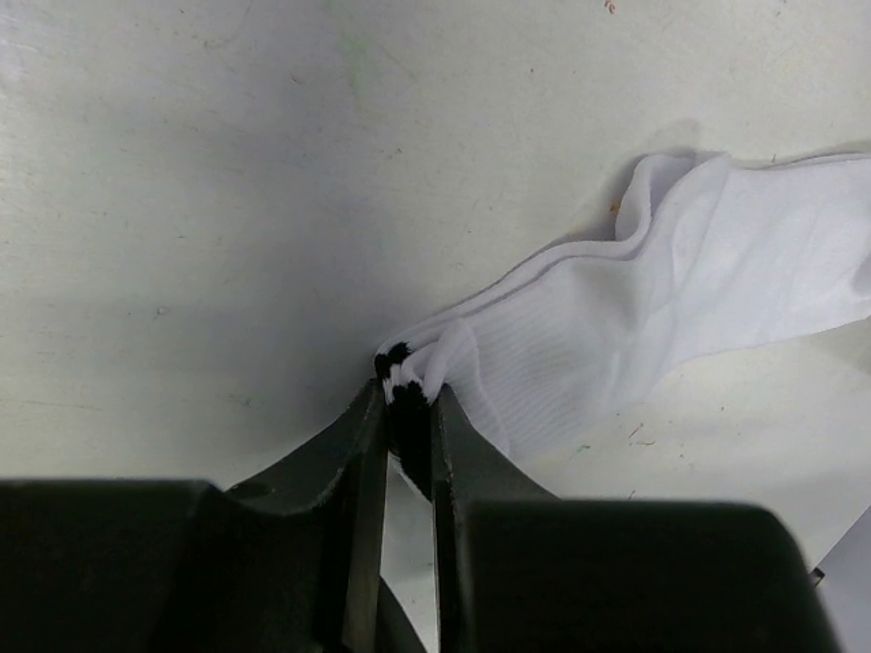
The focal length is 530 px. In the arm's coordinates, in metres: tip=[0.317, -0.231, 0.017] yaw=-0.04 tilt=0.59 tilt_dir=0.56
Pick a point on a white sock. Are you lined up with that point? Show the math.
White sock: at (730, 257)
Where the gripper would land: (410, 391)
Gap right in the picture: about 0.134 m
Gap up in the picture: about 0.012 m
Picture right, in the arm's axes = (cos(yaw), sin(yaw)) = (cos(-0.04), sin(-0.04)) = (0.999, -0.040)
Picture up, in the arm's axes = (-sin(yaw), cos(yaw)) = (0.040, 0.999)
Move = gap right * picture right + gap up * picture up = 0.134 * (0.999, -0.040) + 0.012 * (0.040, 0.999) = (0.134, 0.007) m
New position = tip + move = (0.317, -0.231) + (0.134, 0.007) = (0.451, -0.224) m
Length of the move = sqrt(0.134^2 + 0.007^2) = 0.134 m
Lined up (within 0.02 m)? 0.134 >= 0.02, so no
